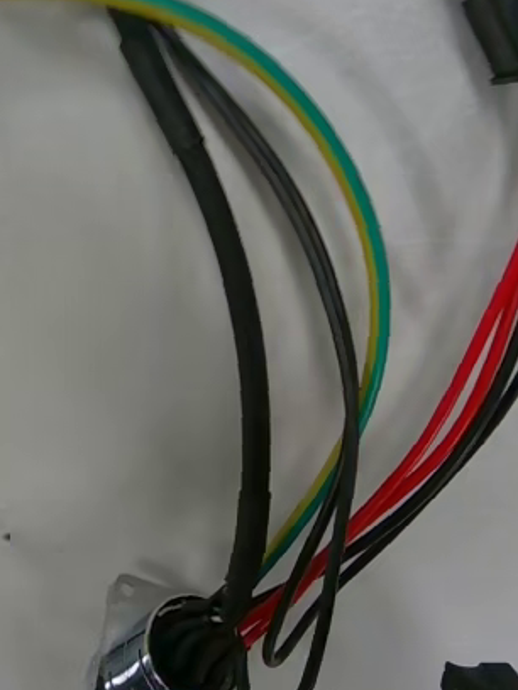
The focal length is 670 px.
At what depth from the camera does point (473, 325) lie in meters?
0.14

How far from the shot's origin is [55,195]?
0.428ft

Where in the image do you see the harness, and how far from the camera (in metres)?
(247, 359), 0.135 metres

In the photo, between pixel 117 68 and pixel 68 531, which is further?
pixel 68 531

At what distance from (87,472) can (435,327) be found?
8.3 cm

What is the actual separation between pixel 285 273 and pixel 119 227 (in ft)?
0.11

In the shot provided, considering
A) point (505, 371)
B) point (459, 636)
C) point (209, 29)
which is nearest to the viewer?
point (209, 29)

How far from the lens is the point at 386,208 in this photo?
0.13 metres

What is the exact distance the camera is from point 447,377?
14.2 cm

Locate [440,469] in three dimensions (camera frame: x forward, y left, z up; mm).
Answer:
(143, -38, -26)

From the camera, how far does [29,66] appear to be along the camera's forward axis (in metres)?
0.12

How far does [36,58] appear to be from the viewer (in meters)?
0.12

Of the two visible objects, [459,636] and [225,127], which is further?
[459,636]

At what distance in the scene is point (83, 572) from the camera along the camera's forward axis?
158 millimetres

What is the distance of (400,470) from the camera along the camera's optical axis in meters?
0.14

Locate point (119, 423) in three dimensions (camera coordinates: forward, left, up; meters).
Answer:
(0.146, 0.031, -0.018)

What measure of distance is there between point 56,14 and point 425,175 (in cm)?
7.4

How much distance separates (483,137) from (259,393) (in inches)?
2.49
